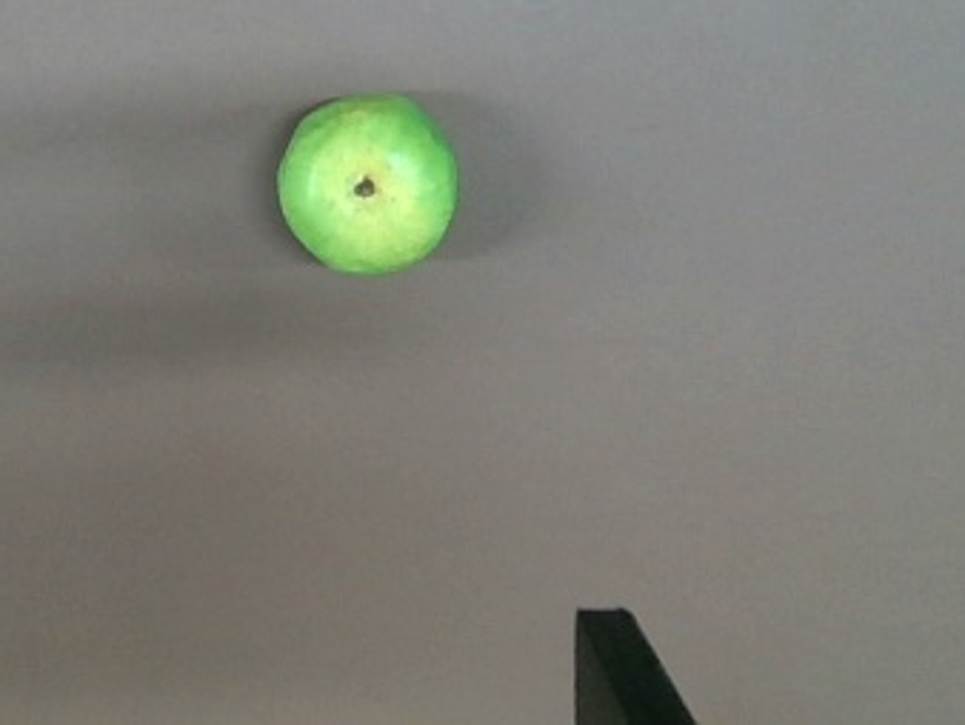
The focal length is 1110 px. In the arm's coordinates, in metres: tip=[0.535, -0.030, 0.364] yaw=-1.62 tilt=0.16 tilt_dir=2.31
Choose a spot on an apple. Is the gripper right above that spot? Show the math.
Apple: at (369, 166)
Going straight down, the gripper lands at: (370, 212)
Error right in the picture: about 0.000 m
Error up in the picture: about 0.018 m
Picture right, in the arm's axes = (cos(yaw), sin(yaw)) = (cos(-1.62), sin(-1.62)) = (-0.049, -0.999)
Picture up, in the arm's axes = (-sin(yaw), cos(yaw)) = (0.999, -0.049)
Move = error right * picture right + error up * picture up = 0.000 * (-0.049, -0.999) + 0.018 * (0.999, -0.049) = (0.018, -0.001) m
Goal = tip + move = (0.535, -0.030) + (0.018, -0.001) = (0.553, -0.031) m
Distance to move = sqrt(0.018^2 + (-0.001)^2) = 0.018 m
Lined up (within 0.02 m)? 0.018 < 0.02, so yes
